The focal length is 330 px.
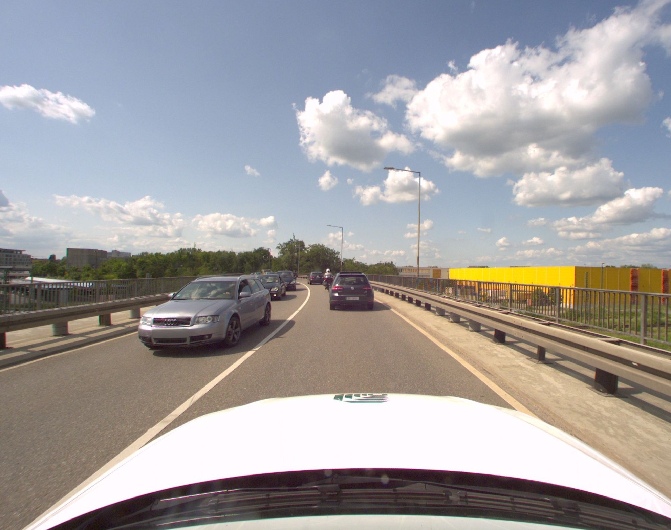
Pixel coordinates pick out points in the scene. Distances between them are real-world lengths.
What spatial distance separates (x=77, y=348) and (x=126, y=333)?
155cm

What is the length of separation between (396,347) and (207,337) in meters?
3.64

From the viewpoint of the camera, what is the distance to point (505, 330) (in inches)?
209

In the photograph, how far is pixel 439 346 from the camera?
21.2ft

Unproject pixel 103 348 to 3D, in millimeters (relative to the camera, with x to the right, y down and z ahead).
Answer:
(-4779, 1715, 7136)

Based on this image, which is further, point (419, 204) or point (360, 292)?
point (419, 204)

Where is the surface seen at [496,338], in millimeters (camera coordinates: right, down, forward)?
(3164, 1420, 6194)

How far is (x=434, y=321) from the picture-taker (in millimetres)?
8973

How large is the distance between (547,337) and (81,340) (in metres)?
9.32

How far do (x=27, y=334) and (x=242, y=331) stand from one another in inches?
204

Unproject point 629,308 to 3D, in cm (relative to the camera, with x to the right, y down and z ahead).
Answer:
(584, 84, 611)

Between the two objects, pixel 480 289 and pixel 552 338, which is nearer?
pixel 552 338

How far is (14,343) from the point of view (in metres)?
7.18

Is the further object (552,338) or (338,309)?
(338,309)

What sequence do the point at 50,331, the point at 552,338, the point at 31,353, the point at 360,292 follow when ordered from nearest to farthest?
the point at 552,338
the point at 31,353
the point at 50,331
the point at 360,292

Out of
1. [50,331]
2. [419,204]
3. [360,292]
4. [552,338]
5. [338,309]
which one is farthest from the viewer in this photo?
[419,204]

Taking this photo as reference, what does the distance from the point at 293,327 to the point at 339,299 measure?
308 centimetres

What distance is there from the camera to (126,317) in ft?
35.7

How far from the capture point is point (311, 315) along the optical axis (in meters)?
11.5

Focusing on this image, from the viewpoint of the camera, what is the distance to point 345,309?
13001mm

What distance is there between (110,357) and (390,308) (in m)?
9.24

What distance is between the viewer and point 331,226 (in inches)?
2072

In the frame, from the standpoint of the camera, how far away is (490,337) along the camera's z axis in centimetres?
671
